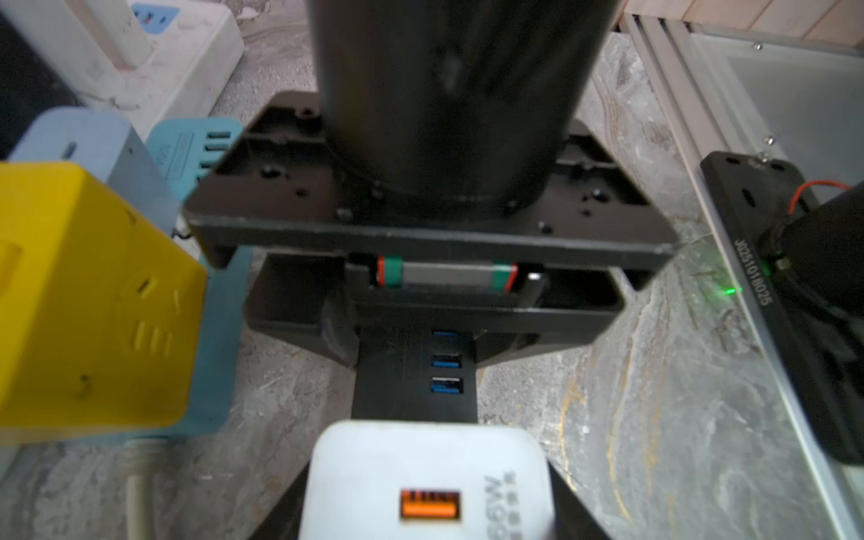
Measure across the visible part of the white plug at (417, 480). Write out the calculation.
True size ≈ 5.1 cm
Opposite edges: (308, 480), (550, 480)
Size in pixels = 550 - 308 = 242 px
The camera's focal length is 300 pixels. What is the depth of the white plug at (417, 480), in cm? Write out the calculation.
Distance from the camera = focal length * true size / size in pixels = 300 * 5.1 / 242 = 6.3 cm
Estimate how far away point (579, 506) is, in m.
0.064
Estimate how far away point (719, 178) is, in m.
0.221
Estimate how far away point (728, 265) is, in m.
0.198
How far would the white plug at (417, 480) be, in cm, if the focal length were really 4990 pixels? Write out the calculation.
Distance from the camera = focal length * true size / size in pixels = 4990 * 5.1 / 242 = 105.2 cm
